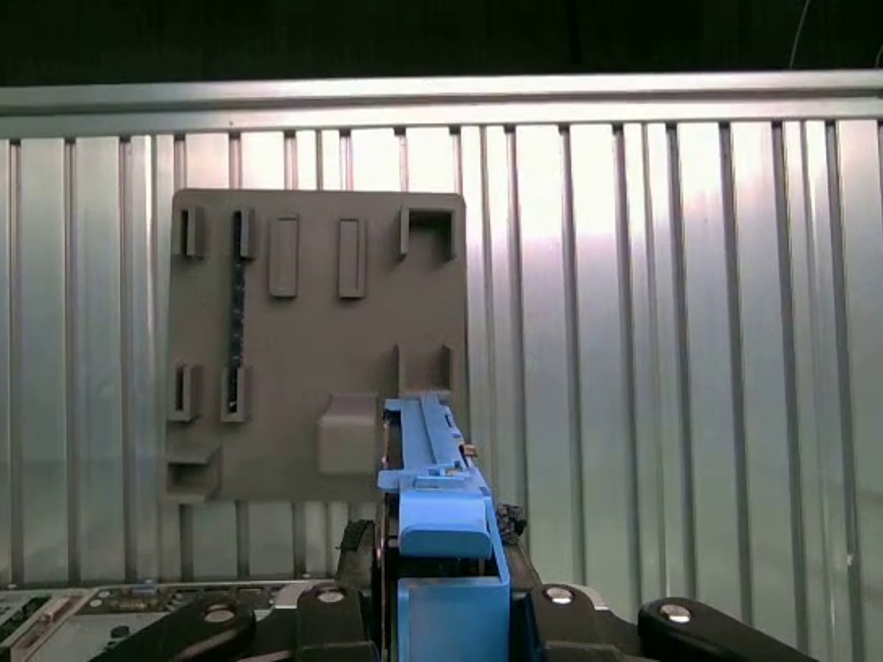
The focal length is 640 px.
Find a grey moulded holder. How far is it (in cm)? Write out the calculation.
Position in the image: (318, 300)
Opposite edges: (316, 193), (316, 498)
Apparent span = 498 − 193 = 305 px
True span ≈ 21.2 cm
Distance from the camera = focal length × true span ÷ apparent span = 640 × 21.2 ÷ 305 = 44.5 cm
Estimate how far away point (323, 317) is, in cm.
44.6
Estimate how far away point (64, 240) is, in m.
0.454
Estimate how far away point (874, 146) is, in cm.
47.0
